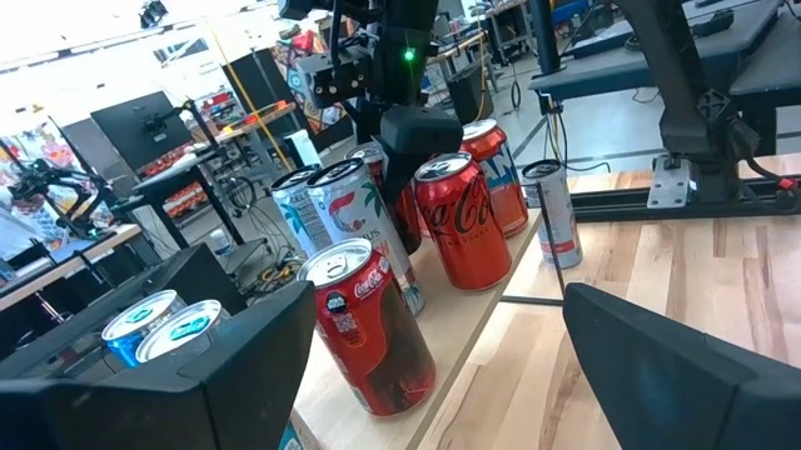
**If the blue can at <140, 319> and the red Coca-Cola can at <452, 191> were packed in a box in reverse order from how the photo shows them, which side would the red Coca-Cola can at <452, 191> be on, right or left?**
Left

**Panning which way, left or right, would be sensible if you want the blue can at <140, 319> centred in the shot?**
Left

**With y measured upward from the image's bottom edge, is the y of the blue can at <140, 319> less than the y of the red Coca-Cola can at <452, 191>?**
Yes

